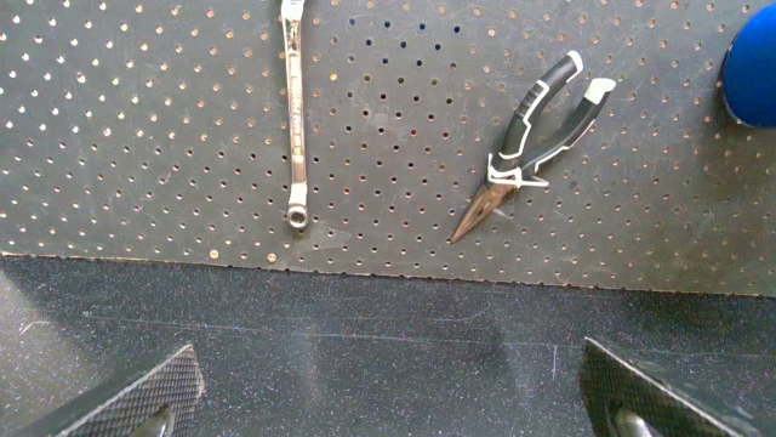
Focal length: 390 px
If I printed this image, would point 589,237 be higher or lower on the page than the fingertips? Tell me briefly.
In the image, point 589,237 appears higher than the fingertips.
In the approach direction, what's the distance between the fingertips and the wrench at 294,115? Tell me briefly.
About 9.0 inches, forward only.
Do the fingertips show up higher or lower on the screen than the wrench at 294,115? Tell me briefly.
In the shot, the fingertips appear lower than the wrench at 294,115.
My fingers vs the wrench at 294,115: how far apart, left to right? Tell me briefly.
Something like 3.2 inches left.
